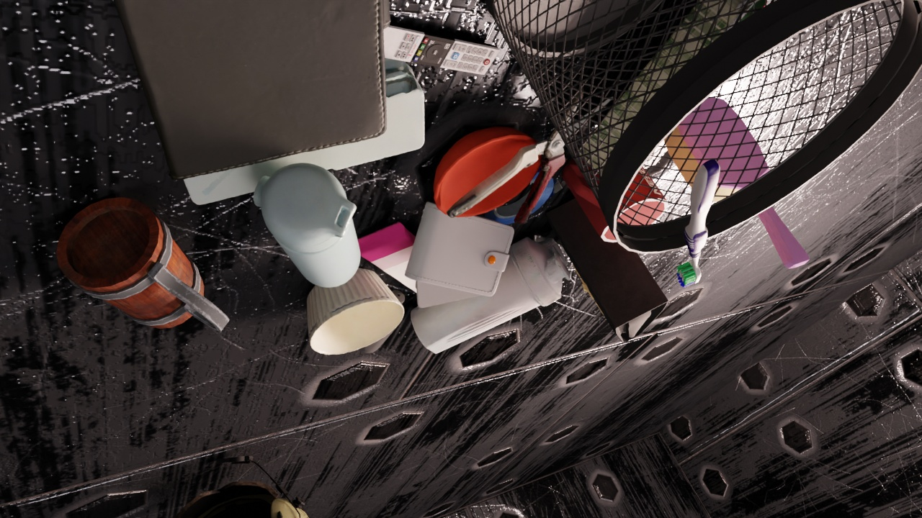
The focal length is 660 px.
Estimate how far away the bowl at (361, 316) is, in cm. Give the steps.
Edges: (309, 341), (402, 303)
True size across the view: about 11.9 cm
Apparent size = sqrt((402 - 309)^2 + (341 - 303)^2) = 100 px
Depth = focal length * true size / apparent size = 660 * 11.9 / 100 = 78.5 cm
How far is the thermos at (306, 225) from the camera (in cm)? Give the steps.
Edges: (278, 169), (351, 278)
True size across the view: about 11.5 cm
Apparent size = sqrt((351 - 278)^2 + (278 - 169)^2) = 131 px
Depth = focal length * true size / apparent size = 660 * 11.5 / 131 = 57.9 cm
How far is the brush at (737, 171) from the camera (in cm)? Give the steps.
Edges: (684, 117), (804, 264)
True size across the view: about 21.7 cm
Apparent size = sqrt((804 - 684)^2 + (264 - 117)^2) = 190 px
Depth = focal length * true size / apparent size = 660 * 21.7 / 190 = 75.4 cm
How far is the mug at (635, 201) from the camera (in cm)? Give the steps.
Edges: (566, 162), (616, 241)
True size across the view: about 10.9 cm
Apparent size = sqrt((616 - 566)^2 + (241 - 162)^2) = 93 px
Depth = focal length * true size / apparent size = 660 * 10.9 / 93 = 77.4 cm
